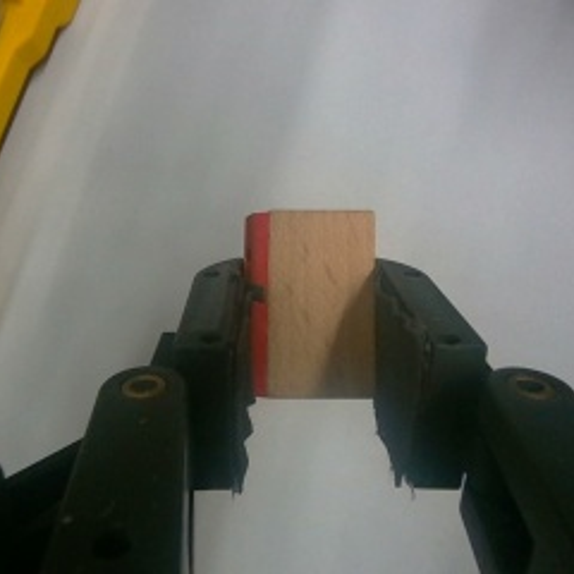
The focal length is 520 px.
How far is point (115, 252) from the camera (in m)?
0.231
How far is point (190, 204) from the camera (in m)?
0.234
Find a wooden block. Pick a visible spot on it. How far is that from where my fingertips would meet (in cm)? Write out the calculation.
Where the fingertips would meet: at (302, 321), depth: about 11.4 cm
Wooden block: at (319, 249), depth: about 8.7 cm
Forward = object depth - fingertip depth = 8.7 - 11.4 = -2.7 cm
Right of the fingertips: about 0.1 cm
Down from the fingertips: about -1.4 cm
Distance = sqrt(forward^2 + right^2 + down^2) = sqrt((-2.7)^2 + 0.1^2 + (-1.4)^2) = 3.0 cm
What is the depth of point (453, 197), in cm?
22.9
